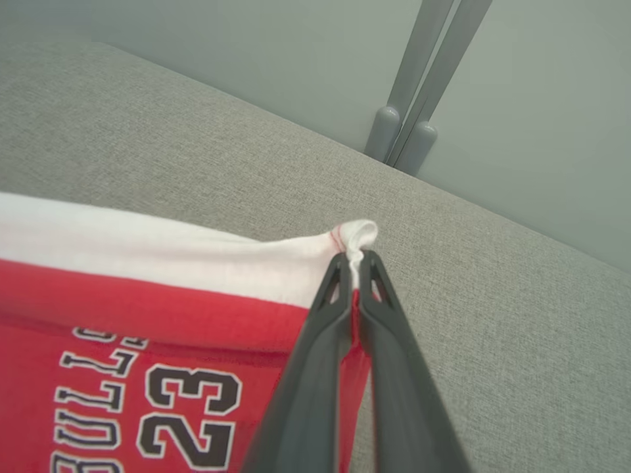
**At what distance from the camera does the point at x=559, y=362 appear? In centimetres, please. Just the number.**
20.1

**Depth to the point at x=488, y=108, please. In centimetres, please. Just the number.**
44.5

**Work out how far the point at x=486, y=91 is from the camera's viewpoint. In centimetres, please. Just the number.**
43.0

